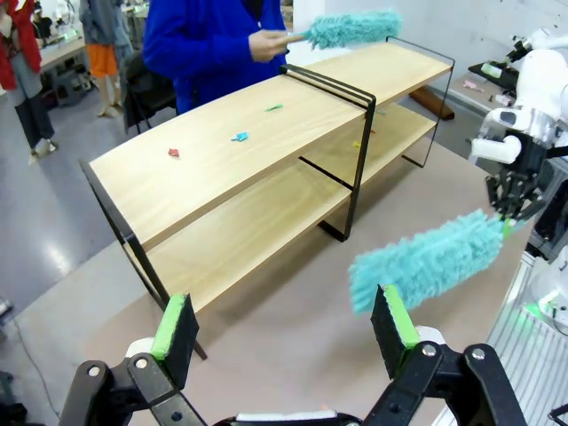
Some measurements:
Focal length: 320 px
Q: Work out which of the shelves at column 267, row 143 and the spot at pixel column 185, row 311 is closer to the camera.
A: the spot at pixel column 185, row 311
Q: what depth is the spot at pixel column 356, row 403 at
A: approximately 0.496 m
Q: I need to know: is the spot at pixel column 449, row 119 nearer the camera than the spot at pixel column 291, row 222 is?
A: no
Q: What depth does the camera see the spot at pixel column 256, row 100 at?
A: approximately 0.506 m
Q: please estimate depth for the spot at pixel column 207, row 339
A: approximately 0.579 m
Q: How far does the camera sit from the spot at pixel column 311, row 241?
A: approximately 0.742 m
